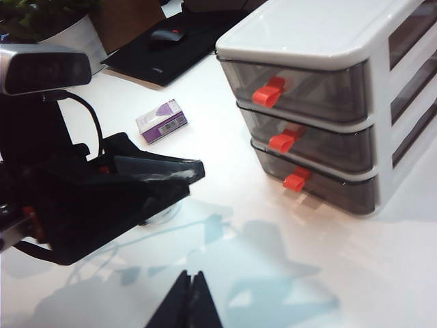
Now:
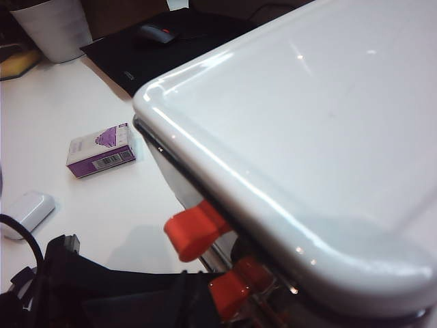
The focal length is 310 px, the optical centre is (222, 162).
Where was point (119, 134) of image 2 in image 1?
[172, 105]
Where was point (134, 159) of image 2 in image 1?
[186, 122]
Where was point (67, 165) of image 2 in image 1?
[142, 134]
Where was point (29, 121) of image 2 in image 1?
[84, 123]
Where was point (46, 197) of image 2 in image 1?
hidden
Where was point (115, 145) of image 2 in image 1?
[172, 113]
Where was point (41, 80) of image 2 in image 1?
[76, 94]
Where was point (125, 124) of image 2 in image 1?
[173, 99]
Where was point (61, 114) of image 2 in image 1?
[109, 111]
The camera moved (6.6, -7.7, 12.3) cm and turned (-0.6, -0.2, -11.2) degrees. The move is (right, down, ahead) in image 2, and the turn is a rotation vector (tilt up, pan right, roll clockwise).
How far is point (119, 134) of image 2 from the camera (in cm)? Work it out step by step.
In image 1: (172, 105)
Lens distortion: small
Without the rotation = (172, 105) rotated by (0.6, 0.2, 11.2) degrees = (185, 93)
Shift in x = 185 - 119 = 66 px
Pixels from centre = 185 - 222 = -37 px
Depth = (focal length * move right - pixels from centre * move ahead) / shift = (310 * 6.6 - (-37) * 12.3) / 66 = (2046 - (-455.1)) / 66 = 2501.1 / 66 = 37.9 cm
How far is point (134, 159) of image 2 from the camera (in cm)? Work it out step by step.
In image 1: (186, 122)
Lens distortion: small
Without the rotation = (186, 122) rotated by (0.6, 0.2, 11.2) degrees = (196, 113)
Shift in x = 196 - 134 = 62 px
Pixels from centre = 196 - 222 = -26 px
Depth = (focal length * move right - pixels from centre * move ahead) / shift = (310 * 6.6 - (-26) * 12.3) / 62 = (2046 - (-319.8)) / 62 = 2365.8 / 62 = 38.2 cm
